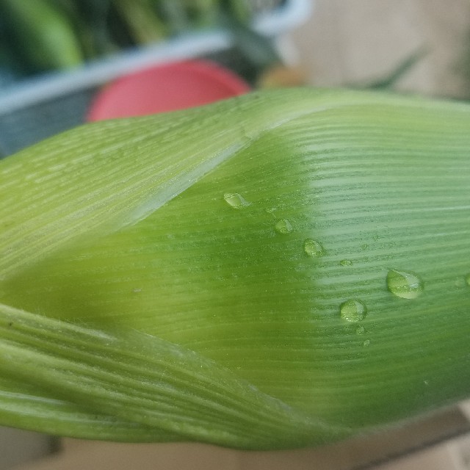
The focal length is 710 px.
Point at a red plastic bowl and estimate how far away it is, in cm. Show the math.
Location: (166, 89)
Endpoints: (91, 106), (239, 78)
Apparent span = √((239 − 91)² + (106 − 78)²) = 151 px
Real span ≈ 12.5 cm
Depth = focal length × real span / apparent span = 710 × 12.5 / 151 = 58.8 cm
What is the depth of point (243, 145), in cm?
31.7
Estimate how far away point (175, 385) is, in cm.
30.5
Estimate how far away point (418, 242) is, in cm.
30.8
